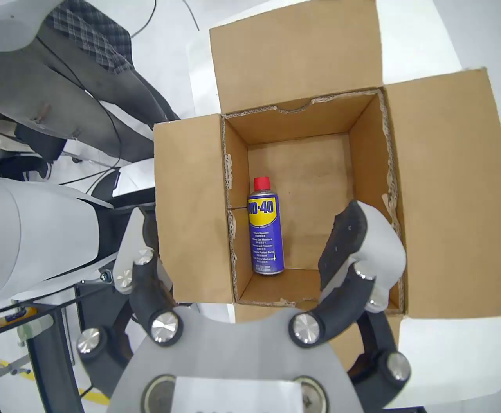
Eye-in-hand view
Give me the width of the spray can @ (266,230), please. Roughly is fine. Say it as you would aloud.
=> Six centimetres.
Who's closer to the camera, the box @ (297,51) or the spray can @ (266,230)?
=> The box.
What does the spray can @ (266,230) measure lengthwise? Roughly is fine. Say it as you would aloud.
=> Nineteen centimetres.
